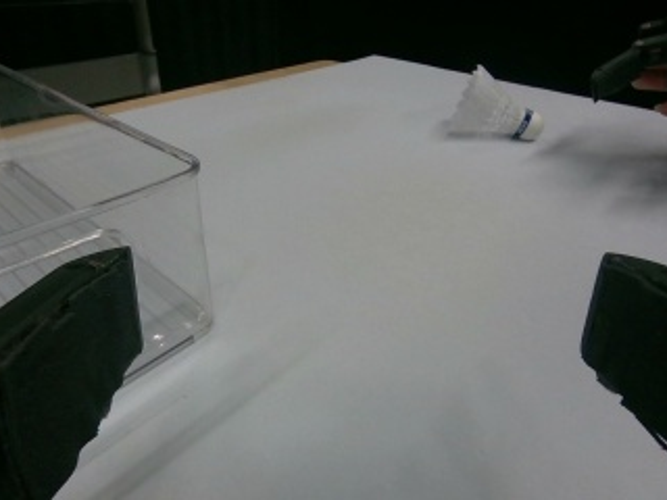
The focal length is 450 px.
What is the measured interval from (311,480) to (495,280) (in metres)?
0.147

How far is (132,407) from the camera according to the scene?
0.165m

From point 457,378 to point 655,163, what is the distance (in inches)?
13.09

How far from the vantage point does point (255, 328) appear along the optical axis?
0.667 ft

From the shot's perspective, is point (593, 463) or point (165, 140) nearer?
point (593, 463)

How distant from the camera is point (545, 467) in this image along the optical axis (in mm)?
158

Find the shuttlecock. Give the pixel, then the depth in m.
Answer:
(495,107), 0.411 m

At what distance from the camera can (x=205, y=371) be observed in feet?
0.594

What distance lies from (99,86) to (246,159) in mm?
1525

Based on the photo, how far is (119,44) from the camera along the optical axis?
153.6cm

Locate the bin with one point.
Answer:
(34,219)

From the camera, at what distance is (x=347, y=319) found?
0.694 ft

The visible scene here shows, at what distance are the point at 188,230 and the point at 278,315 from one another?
0.065 metres

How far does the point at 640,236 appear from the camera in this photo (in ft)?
0.955

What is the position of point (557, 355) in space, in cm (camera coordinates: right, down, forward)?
(9.9, 4.6, 20.2)

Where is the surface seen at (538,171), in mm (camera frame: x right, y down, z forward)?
(163, -62, 364)

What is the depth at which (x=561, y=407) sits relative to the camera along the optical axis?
7.06 inches

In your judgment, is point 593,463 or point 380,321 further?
point 380,321

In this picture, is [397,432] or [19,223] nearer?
[397,432]
